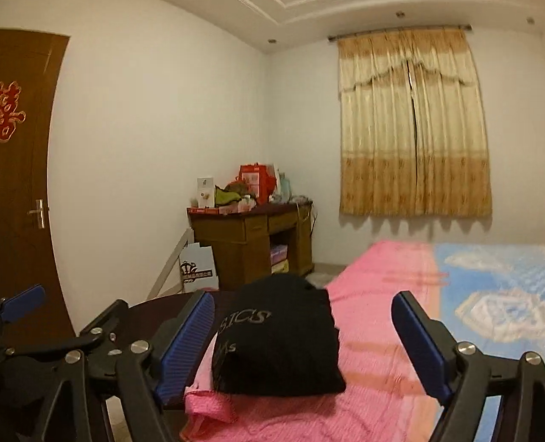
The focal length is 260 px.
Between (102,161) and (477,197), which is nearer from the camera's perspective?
(102,161)

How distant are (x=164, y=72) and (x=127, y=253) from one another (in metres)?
1.313

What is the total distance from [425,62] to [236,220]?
7.030 ft

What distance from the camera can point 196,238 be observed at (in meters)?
1.990

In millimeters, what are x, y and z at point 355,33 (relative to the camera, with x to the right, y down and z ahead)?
(783, -1931, 2042)

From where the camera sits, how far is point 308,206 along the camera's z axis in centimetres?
247.2

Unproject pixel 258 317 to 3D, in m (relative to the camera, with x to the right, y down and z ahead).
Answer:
(-0.023, 0.148, 0.380)

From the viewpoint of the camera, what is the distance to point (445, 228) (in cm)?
187.7

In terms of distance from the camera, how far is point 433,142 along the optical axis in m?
1.818

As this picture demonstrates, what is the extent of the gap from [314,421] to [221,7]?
8.656 ft

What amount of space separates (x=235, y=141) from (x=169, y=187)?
32.27 inches

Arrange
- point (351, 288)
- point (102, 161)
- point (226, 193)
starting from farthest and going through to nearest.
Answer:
point (226, 193) > point (102, 161) > point (351, 288)

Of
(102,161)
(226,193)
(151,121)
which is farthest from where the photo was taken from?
(226,193)

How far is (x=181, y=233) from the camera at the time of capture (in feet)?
6.142

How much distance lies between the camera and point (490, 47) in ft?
4.309

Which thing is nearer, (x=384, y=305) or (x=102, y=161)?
(x=384, y=305)

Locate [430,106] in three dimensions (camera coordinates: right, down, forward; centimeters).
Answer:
(133.2, -101.2, 178.2)

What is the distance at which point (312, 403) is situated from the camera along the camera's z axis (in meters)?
0.349

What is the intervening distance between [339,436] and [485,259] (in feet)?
3.763

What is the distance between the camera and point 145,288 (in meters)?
1.604

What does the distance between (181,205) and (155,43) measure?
128.7 centimetres

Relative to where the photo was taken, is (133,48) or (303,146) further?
(303,146)

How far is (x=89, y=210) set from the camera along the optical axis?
1266mm
